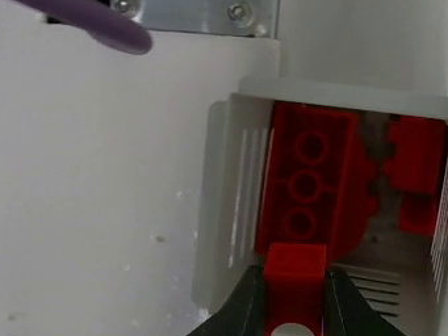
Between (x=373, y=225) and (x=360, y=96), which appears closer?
(x=360, y=96)

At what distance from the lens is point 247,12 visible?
25.4 centimetres

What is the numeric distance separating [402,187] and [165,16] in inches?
5.59

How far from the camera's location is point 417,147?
0.21m

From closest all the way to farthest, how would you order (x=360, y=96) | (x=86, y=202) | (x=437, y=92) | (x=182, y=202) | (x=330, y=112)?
(x=360, y=96) < (x=330, y=112) < (x=437, y=92) < (x=182, y=202) < (x=86, y=202)

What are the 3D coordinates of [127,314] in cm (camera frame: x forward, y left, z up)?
(30.2, 5.4, -8.4)

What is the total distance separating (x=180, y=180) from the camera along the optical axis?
0.925 feet

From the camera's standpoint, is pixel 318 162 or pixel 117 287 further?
pixel 117 287

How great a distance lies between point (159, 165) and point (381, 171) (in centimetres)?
11.9

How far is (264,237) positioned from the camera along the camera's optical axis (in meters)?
0.21

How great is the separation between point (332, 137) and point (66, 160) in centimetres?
16.4

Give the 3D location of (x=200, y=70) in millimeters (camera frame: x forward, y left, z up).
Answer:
(272, 11, 49)

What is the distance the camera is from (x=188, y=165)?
28.0 cm

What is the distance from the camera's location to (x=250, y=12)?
9.98 inches

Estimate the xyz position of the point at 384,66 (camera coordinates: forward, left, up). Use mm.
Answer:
(244, -77, 49)

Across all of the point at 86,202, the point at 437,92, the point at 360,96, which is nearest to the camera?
the point at 360,96

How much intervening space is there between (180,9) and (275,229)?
12.0 centimetres

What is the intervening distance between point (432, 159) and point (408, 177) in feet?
0.04

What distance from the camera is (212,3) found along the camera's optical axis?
257mm

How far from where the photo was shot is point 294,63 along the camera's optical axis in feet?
0.85

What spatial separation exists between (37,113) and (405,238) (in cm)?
21.1

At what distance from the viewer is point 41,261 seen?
12.54 inches

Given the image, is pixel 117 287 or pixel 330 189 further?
pixel 117 287
